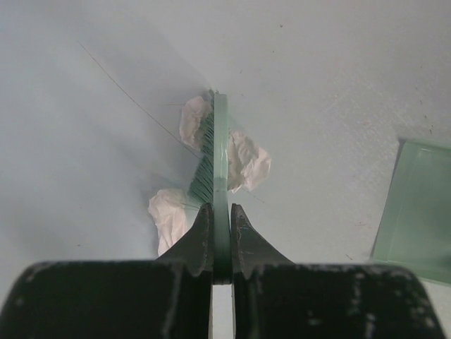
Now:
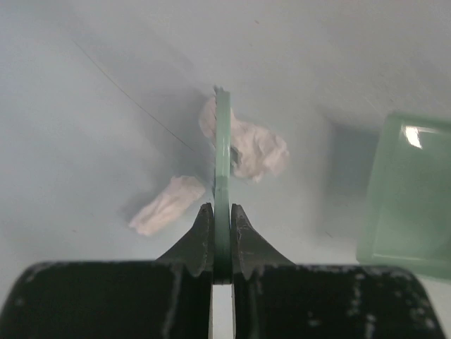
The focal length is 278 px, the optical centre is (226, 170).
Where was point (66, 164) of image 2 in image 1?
[72, 175]
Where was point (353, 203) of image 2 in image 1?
[377, 225]
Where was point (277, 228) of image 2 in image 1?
[295, 249]
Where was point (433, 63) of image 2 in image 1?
out of view
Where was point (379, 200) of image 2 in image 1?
[405, 224]
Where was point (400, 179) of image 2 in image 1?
[429, 203]
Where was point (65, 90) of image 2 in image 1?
[72, 96]
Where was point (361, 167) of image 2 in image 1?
[388, 189]
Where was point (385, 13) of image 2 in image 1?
[426, 21]
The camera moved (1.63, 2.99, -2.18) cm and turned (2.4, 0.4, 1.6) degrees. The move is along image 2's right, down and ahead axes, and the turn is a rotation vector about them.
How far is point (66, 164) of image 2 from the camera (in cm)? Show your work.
Same point in image 1: (72, 175)
Lens distortion: small
With the camera's turn undone = (72, 175) rotated by (-2.4, -0.4, -1.6) degrees = (70, 191)
Parallax in y = 191 − 164 = 27 px
Pixels from centre = 191 − 170 = 21 px
Depth = (focal length × move down − pixels from centre × move ahead) ÷ parallax = (278 × 2.99 − 21 × (-2.18)) ÷ 27 = (831.22 − (-45.78)) ÷ 27 = 877 ÷ 27 = 32.5 cm
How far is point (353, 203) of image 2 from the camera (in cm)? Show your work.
Same point in image 1: (377, 225)
Lens distortion: small
With the camera's turn undone = (377, 225) rotated by (-2.4, -0.4, -1.6) degrees = (377, 233)
Parallax in y = 233 − 203 = 30 px
Pixels from centre = 233 − 170 = 63 px
Depth = (focal length × move down − pixels from centre × move ahead) ÷ parallax = (278 × 2.99 − 63 × (-2.18)) ÷ 30 = (831.22 − (-137.34)) ÷ 30 = 968.56 ÷ 30 = 32.3 cm
